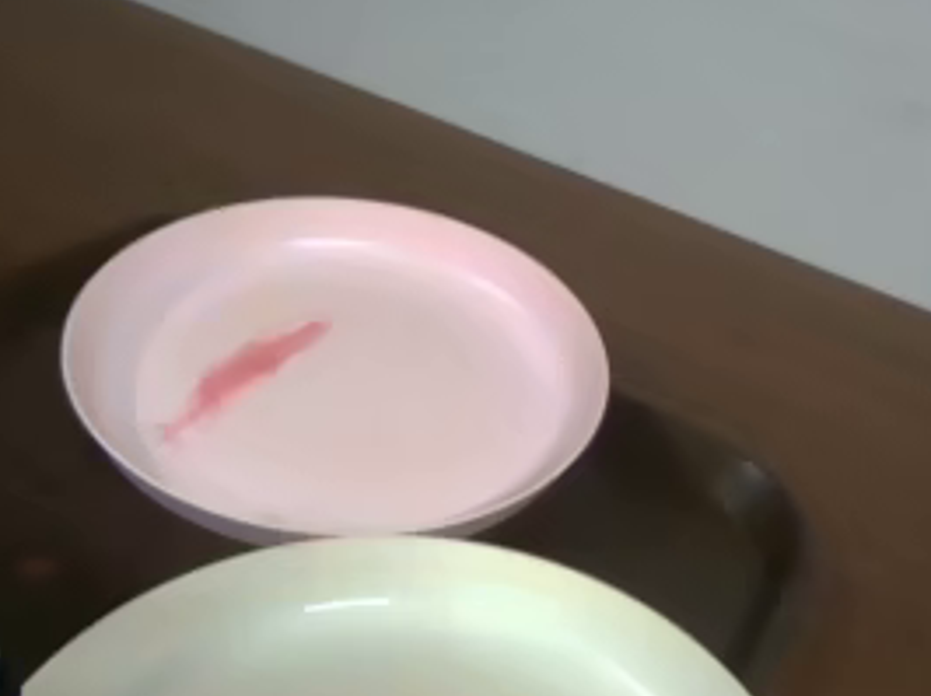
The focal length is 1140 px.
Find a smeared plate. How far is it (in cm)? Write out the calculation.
Position in the image: (334, 365)
Edge pixels: (64, 370), (607, 370)
Apparent span = 607 - 64 = 543 px
True span ≈ 18.7 cm
Distance = focal length · true span / apparent span = 1140 · 18.7 / 543 = 39.3 cm
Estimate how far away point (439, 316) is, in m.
0.461
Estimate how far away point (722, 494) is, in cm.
41.8
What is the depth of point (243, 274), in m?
0.455
